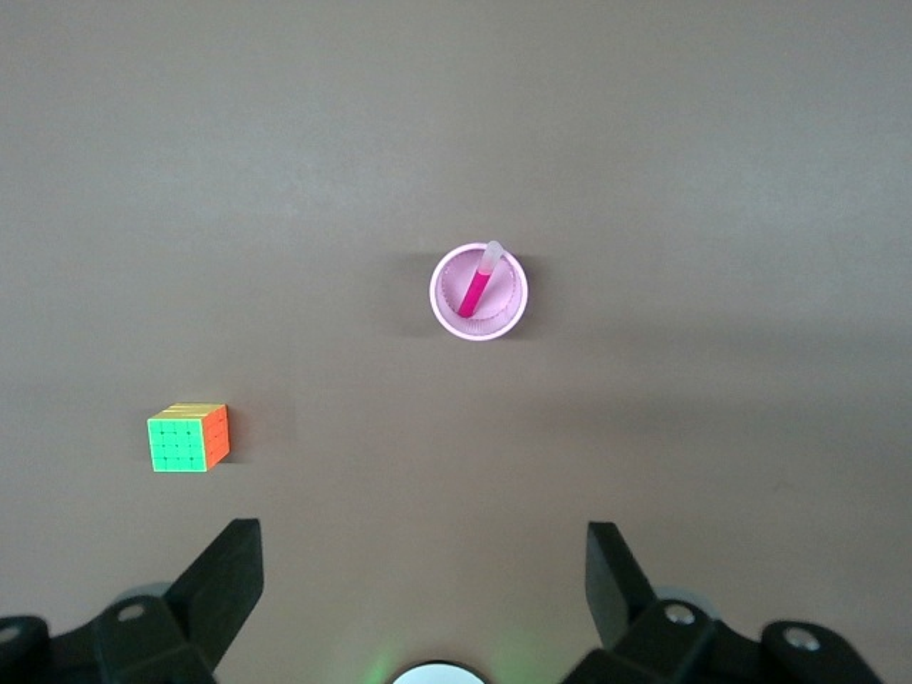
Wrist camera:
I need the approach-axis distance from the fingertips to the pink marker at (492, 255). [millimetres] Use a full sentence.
Along where the gripper points, the separation between its tips and the pink marker at (492, 255) is 343mm.
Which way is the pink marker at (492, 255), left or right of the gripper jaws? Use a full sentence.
The pink marker at (492, 255) lies to the gripper's right.
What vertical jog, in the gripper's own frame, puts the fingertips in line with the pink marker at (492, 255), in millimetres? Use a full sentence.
On the wrist cam picture, the pink marker at (492, 255) is away from where the fingers aim, vertically, by 115mm up.
